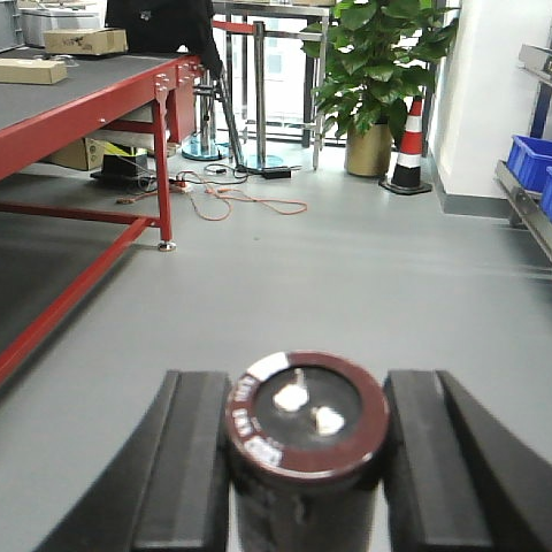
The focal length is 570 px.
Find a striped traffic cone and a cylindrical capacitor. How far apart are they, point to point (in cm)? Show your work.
Striped traffic cone: pixel (405, 183), depth ≈ 318.5 cm
Cylindrical capacitor: pixel (305, 411), depth ≈ 9.8 cm
Offset in the image plane ≈ 70.3 cm
Depth offset = 318.5 - 9.8 = 308.7 cm
Distance = sqrt(offset in the image plane^2 + depth offset^2) = sqrt(70.3^2 + 308.7^2) = 316.6 cm
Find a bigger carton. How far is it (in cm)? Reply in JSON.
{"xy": [62, 40], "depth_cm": 228.6}
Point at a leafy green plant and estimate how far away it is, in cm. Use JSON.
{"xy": [382, 40], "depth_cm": 303.1}
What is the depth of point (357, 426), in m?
0.097
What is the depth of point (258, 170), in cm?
330.9
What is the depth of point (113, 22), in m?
2.491
